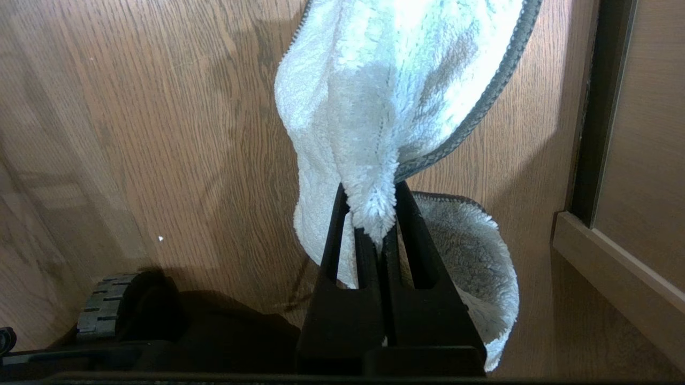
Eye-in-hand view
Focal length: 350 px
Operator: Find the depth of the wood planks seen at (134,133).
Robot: 0.450 meters
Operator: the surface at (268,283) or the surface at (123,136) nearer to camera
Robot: the surface at (123,136)
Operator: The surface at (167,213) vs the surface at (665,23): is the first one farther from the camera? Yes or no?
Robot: yes
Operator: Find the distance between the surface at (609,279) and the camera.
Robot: 0.442 meters
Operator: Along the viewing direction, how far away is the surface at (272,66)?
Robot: 0.417 meters
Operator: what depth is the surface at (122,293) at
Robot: 0.446 meters
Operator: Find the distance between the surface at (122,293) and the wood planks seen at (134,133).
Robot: 0.210 meters
